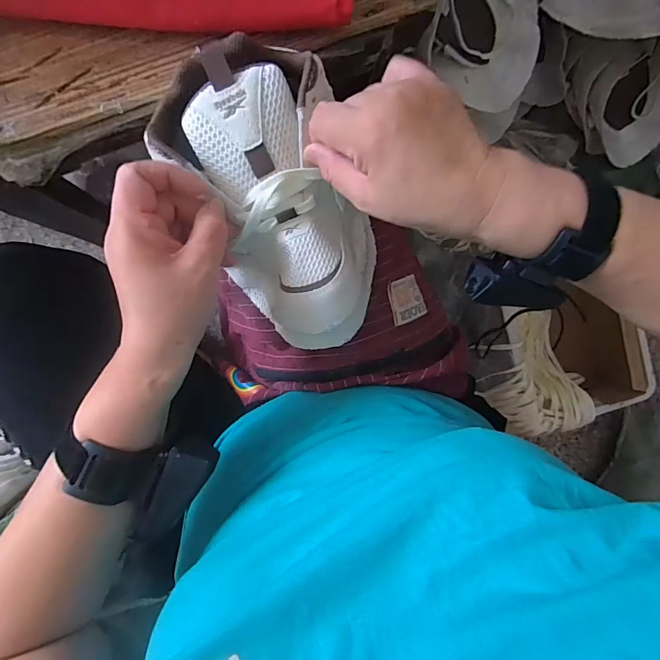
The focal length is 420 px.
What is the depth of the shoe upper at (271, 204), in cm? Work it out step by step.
Endpoints: (194, 55), (364, 319)
True size ≈ 24.8 cm
Size in pixels = sqrt((364 - 194)^2 + (319 - 55)^2) = 314 px
Distance = focal length * true size / size in pixels = 420 * 24.8 / 314 = 33.2 cm
